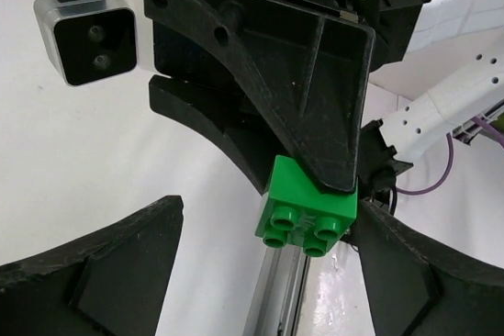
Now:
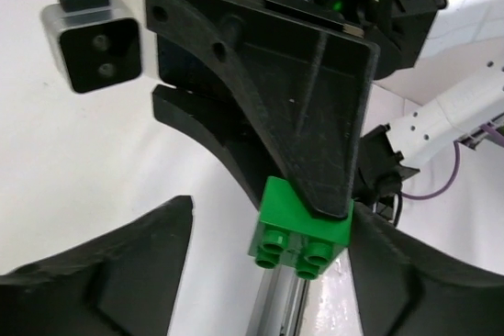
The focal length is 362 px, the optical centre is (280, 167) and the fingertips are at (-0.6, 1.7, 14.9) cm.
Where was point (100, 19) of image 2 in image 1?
[95, 9]
